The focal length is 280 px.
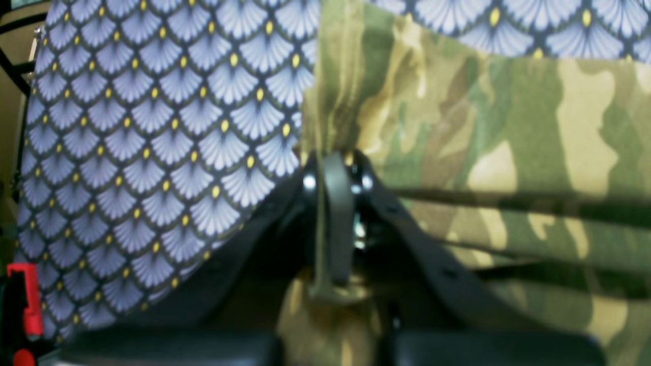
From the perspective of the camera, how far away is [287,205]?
0.287ft

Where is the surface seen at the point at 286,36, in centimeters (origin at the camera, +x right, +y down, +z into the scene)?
(-2.5, -8.6, 15.8)

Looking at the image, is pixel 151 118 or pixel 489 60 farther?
pixel 151 118

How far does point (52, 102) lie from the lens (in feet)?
0.68

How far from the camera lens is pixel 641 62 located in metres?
0.11

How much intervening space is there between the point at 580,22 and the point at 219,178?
197 millimetres

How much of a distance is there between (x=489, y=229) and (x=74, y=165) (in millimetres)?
270

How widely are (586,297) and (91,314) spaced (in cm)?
28.6

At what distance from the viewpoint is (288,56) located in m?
0.16

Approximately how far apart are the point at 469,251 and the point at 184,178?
0.540 feet

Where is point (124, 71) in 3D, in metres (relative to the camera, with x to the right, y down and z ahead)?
(-0.144, -0.079, 0.190)

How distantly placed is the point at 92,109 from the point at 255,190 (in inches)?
5.67

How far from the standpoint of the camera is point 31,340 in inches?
7.76

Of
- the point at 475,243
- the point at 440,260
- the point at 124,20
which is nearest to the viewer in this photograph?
the point at 440,260

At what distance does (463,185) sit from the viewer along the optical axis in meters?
0.12

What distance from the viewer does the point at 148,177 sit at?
18.1 centimetres

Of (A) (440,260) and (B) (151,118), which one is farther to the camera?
(B) (151,118)

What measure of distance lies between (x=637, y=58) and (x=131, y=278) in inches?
11.59

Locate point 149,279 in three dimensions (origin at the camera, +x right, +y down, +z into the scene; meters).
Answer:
(-0.118, 0.061, 0.179)

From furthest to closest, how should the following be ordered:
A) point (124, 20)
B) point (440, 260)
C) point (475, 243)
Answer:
1. point (124, 20)
2. point (475, 243)
3. point (440, 260)

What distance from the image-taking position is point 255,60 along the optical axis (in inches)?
6.41

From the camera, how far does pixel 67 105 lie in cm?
20.4
